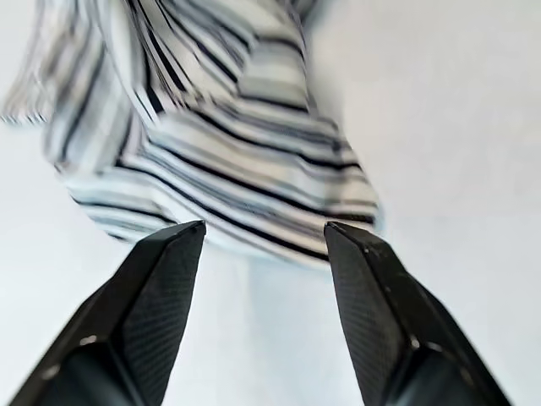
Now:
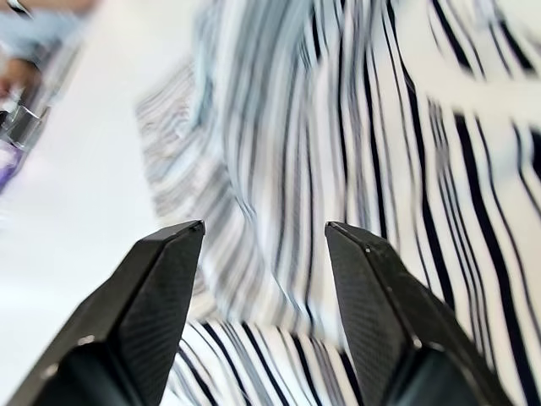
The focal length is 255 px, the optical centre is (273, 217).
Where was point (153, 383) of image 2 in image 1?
on the gripper
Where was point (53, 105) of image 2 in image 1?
out of view
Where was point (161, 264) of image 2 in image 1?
on the gripper
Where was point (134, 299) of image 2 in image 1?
on the gripper
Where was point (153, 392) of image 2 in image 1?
on the gripper
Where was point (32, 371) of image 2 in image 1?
on the gripper
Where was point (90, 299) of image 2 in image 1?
on the gripper
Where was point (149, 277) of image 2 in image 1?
on the gripper
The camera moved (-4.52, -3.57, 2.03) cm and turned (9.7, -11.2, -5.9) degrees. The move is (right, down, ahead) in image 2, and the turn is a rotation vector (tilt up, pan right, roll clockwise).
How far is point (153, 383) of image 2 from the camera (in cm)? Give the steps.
Same point in image 1: it moves with the camera, so can't triangulate
Depth by eye ≈ 6.3 cm
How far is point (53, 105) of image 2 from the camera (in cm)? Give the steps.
Same point in image 1: out of view, so can't triangulate
Depth by eye ≈ 55.0 cm
